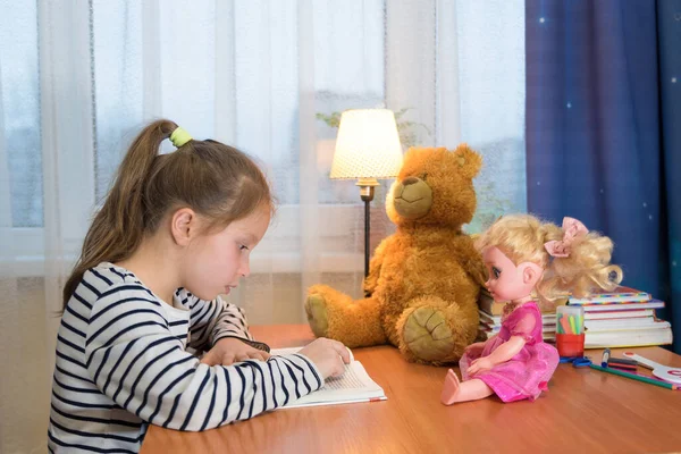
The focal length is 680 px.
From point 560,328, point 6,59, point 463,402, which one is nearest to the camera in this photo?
point 463,402

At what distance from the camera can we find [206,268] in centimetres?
103

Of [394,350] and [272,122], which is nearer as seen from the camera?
[394,350]

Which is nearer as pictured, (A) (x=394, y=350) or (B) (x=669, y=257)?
(A) (x=394, y=350)

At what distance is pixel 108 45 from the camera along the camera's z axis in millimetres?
1750

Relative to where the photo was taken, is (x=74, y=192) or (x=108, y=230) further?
(x=74, y=192)

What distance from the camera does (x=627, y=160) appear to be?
69.7 inches

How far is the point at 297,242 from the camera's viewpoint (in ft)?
5.99

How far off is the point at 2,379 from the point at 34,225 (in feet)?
1.35

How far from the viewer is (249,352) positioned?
1.13m

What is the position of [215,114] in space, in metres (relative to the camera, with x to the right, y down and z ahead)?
(-0.33, -0.29, 1.76)

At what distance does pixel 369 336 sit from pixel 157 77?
2.91 ft

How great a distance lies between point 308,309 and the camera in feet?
4.59

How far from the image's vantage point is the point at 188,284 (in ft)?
3.46

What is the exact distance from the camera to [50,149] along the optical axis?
1732 mm

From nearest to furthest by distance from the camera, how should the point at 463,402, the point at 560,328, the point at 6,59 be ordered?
the point at 463,402 < the point at 560,328 < the point at 6,59

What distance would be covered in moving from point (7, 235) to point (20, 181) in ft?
0.48

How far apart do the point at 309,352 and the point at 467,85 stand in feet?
3.39

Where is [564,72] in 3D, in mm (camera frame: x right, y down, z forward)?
(596, -412, 1805)

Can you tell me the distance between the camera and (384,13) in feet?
5.87

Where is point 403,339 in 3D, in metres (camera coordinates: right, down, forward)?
(0.11, 0.20, 1.23)

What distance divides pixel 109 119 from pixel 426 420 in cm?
124

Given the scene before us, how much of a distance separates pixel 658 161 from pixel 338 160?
0.89 metres
